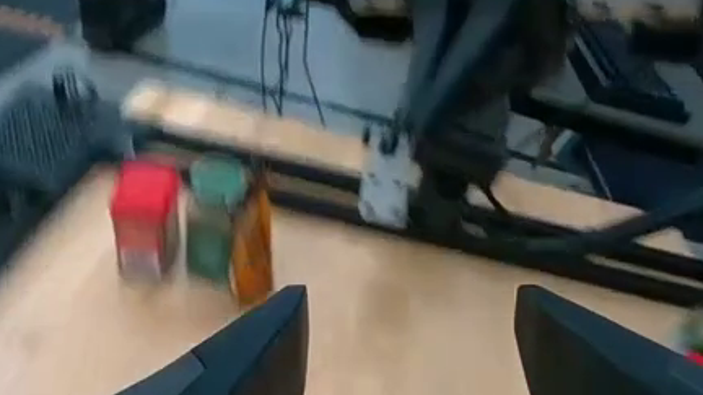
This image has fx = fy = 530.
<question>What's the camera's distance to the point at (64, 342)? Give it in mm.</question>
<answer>Along the camera's viewing axis, the point at (64, 342) is 396 mm out.</answer>
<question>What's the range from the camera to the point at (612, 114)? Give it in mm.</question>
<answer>The estimated depth of the point at (612, 114) from the camera is 799 mm.</answer>
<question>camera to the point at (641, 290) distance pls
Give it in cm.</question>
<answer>Measured from the camera, the point at (641, 290) is 58.1 cm away.</answer>
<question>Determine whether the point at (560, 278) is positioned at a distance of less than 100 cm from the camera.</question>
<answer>Yes</answer>
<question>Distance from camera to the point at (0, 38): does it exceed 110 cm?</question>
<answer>Yes</answer>
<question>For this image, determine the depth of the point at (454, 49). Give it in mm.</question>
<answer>The point at (454, 49) is at a depth of 222 mm.</answer>
